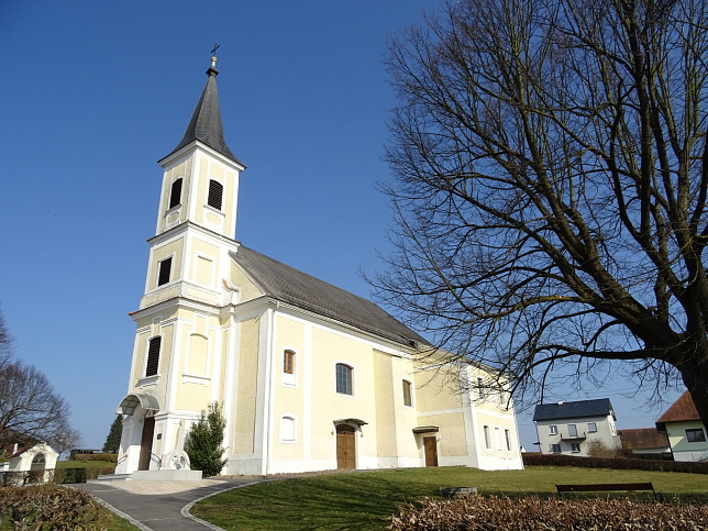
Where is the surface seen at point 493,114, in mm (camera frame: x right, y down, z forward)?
(2437, -2639, 8930)

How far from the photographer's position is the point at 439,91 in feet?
30.0

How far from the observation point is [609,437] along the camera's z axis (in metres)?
61.8

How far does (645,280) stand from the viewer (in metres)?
6.58

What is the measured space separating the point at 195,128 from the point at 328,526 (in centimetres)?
2436

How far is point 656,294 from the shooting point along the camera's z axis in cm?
750

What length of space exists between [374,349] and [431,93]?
2200 centimetres

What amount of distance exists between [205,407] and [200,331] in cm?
346

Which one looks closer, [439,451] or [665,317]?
[665,317]

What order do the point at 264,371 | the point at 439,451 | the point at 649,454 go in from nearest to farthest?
the point at 264,371 → the point at 439,451 → the point at 649,454

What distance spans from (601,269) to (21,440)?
164ft

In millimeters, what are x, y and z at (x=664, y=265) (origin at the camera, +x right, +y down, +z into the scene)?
(4081, 0, 6695)

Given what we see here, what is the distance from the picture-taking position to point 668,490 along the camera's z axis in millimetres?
15898

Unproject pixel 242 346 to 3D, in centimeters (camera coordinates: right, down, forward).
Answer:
(-518, 378, 2367)

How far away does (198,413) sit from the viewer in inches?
875

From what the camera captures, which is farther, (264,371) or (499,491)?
(264,371)

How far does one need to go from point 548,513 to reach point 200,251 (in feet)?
73.5

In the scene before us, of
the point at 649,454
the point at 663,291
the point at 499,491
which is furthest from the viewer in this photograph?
the point at 649,454

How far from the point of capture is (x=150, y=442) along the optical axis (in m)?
22.4

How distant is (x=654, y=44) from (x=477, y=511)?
6953mm

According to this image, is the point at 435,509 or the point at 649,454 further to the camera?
the point at 649,454

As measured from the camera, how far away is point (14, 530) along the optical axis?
7223 millimetres

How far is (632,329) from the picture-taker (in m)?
7.89
